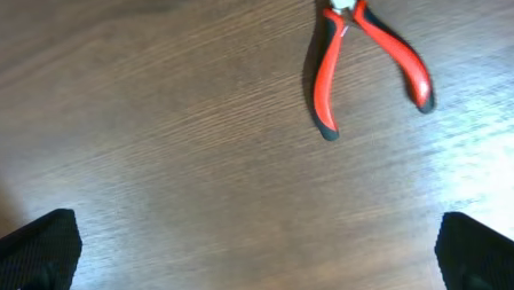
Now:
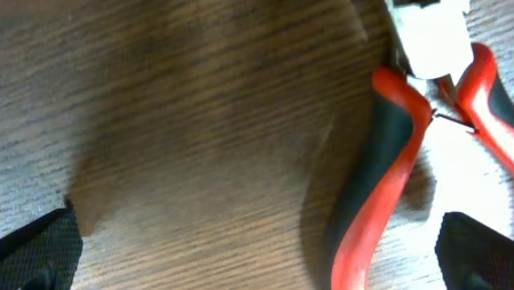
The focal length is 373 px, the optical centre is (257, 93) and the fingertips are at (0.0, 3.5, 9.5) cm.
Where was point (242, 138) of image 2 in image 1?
[276, 38]
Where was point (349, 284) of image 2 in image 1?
[321, 103]
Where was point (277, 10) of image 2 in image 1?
out of view
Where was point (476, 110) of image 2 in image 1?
[360, 19]
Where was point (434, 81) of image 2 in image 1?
[343, 10]
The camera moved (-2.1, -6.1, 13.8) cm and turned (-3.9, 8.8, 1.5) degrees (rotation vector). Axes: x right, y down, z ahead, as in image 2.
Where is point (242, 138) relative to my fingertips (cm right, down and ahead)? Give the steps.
Match in image 1: (276, 38)
Lens distortion: small
Without the rotation = (276, 38) rotated by (3.9, -8.8, -1.5) degrees = (217, 12)
Shift in y = 12 - 138 = -126 px
Pixels from centre = 12 - 93 = -81 px
Depth = (focal length * move down - pixels from centre * move ahead) / shift = (373 * (-6.1) - (-81) * 13.8) / (-126) = (-2275.3 - (-1117.8)) / (-126) = -1157.5 / (-126) = 9.2 cm
Right of the camera = (x - centre x) * depth / focal length = (242 - 257) * 9.2 / 373 = -0.4 cm
Down from the camera = (y - centre y) * depth / focal length = (138 - 93) * 9.2 / 373 = 1.1 cm
From the fingertips = (right, down, depth) - fingertips = (-0.4, 1.1, 9.2) - (0.0, 3.5, 9.5) = (-0.4, -2.4, -0.3) cm
Between the fingers? no
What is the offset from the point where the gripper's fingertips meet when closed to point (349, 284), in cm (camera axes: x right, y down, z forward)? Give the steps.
Match in image 1: (321, 103)
Lens distortion: small
Without the rotation = (321, 103) rotated by (3.9, -8.8, -1.5) degrees = (263, 77)
Shift in y = 77 - 284 = -207 px
Pixels from centre = 77 - 93 = -16 px
Depth = (focal length * move down - pixels from centre * move ahead) / shift = (373 * (-6.1) - (-16) * 13.8) / (-207) = (-2275.3 - (-220.8)) / (-207) = -2054.5 / (-207) = 9.9 cm
Right of the camera = (x - centre x) * depth / focal length = (349 - 257) * 9.9 / 373 = 2.4 cm
Down from the camera = (y - centre y) * depth / focal length = (284 - 93) * 9.9 / 373 = 5.1 cm
From the fingertips = (right, down, depth) - fingertips = (2.4, 5.1, 9.9) - (0.0, 3.5, 9.5) = (2.4, 1.6, 0.4) cm
Between the fingers? maybe
